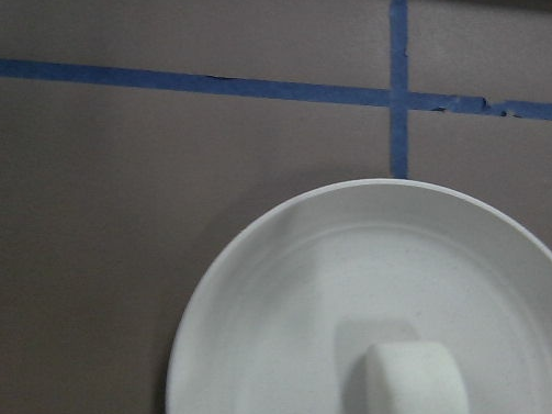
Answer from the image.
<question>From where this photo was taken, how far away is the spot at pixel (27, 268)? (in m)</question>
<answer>0.250 meters or so.</answer>
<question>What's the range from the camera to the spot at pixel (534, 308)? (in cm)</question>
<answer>24.7 centimeters.</answer>
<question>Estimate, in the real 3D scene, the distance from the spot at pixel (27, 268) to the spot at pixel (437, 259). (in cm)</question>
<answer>The distance is about 20.2 centimeters.</answer>
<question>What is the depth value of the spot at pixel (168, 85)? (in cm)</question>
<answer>Roughly 27.0 centimeters.</answer>
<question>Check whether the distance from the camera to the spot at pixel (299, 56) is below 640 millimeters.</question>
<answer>yep</answer>
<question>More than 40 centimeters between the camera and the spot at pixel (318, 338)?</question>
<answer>nope</answer>
